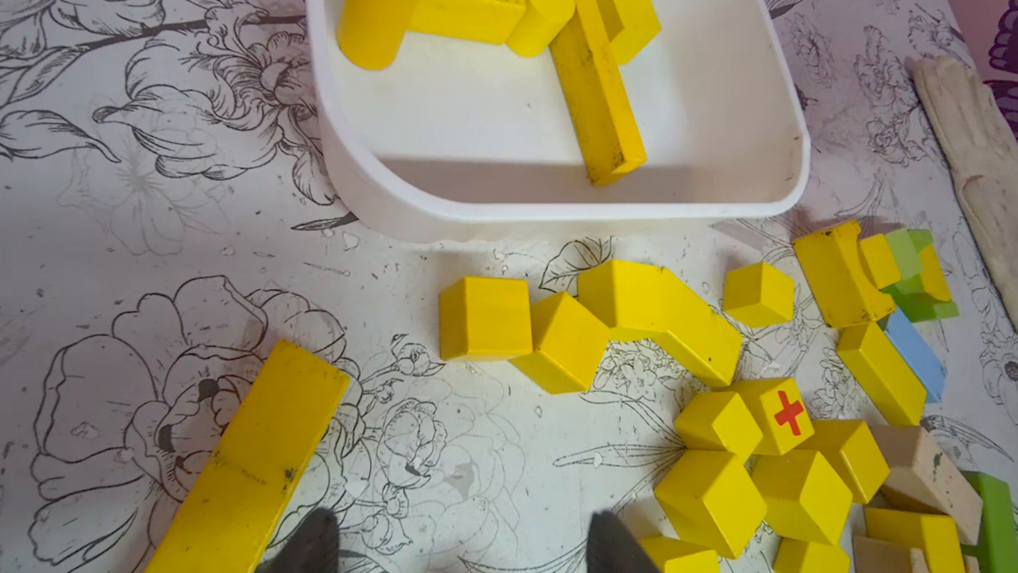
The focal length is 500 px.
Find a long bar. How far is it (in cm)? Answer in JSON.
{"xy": [596, 90], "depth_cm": 26.4}
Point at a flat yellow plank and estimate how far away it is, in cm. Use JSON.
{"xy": [239, 497], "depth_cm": 16.4}
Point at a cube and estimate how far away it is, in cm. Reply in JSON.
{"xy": [628, 19], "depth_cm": 28.3}
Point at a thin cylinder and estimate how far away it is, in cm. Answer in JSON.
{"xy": [540, 13], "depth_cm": 25.6}
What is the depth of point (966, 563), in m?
0.275
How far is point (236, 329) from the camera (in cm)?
19.2
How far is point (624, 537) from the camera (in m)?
0.083
